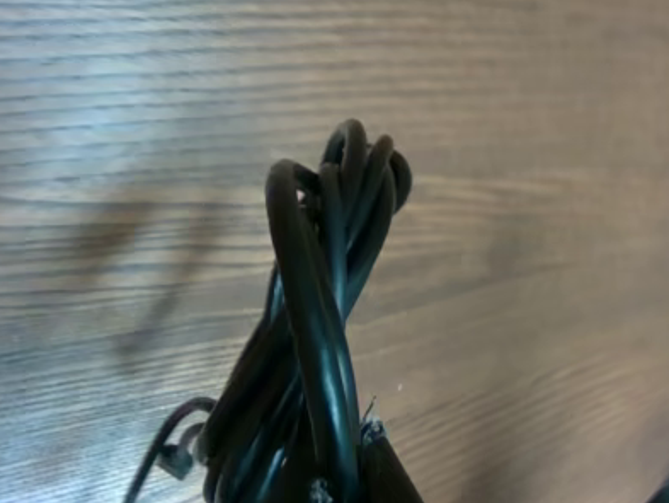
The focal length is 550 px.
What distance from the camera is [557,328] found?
0.449 metres

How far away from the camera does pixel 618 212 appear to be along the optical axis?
18.45 inches

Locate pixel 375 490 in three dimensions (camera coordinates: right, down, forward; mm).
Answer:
(5, 30, 70)

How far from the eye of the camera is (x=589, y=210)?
1.470ft

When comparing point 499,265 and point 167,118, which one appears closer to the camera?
point 167,118

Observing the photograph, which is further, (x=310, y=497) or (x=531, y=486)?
(x=531, y=486)

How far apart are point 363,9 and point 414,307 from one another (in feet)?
0.615

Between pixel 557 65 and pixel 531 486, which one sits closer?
pixel 557 65

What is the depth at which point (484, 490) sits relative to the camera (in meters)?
0.433

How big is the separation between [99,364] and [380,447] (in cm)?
22.9

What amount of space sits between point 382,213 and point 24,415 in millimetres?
230

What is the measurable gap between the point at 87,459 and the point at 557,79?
394 millimetres

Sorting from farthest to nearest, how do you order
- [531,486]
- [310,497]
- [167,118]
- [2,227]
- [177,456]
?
[531,486]
[177,456]
[167,118]
[2,227]
[310,497]

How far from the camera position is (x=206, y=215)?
0.291 meters

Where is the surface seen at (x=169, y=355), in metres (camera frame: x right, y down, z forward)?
(-0.086, 0.055, 0.292)

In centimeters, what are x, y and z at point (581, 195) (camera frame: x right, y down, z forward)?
(20.0, -4.5, 44.1)

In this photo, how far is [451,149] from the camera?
36.7 centimetres

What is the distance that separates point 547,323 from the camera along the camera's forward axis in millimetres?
442

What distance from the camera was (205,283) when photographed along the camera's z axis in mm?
296

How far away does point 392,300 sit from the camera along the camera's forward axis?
1.181ft

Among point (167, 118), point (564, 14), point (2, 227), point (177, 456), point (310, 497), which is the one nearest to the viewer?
point (310, 497)

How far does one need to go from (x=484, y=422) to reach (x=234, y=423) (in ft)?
1.166

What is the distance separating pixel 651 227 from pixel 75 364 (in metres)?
0.481
